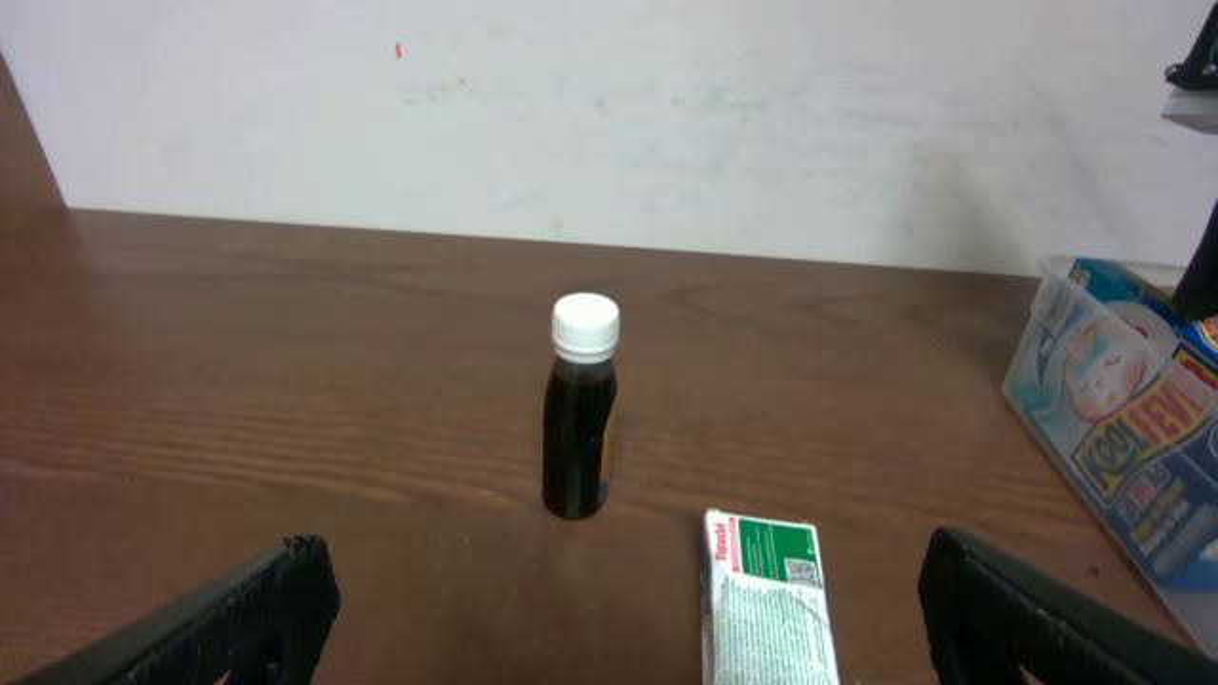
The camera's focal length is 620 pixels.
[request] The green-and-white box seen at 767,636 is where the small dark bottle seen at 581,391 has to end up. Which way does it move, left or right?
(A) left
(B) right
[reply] (B)
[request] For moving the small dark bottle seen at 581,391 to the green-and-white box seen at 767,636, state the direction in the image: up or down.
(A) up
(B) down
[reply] (B)
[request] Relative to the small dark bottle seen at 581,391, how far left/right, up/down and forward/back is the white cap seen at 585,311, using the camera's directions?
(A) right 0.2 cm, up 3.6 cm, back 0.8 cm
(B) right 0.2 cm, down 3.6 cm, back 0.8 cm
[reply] (A)
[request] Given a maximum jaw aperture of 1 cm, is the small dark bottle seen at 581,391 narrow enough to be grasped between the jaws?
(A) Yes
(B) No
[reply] (B)
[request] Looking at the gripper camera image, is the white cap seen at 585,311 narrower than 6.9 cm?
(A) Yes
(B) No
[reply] (A)
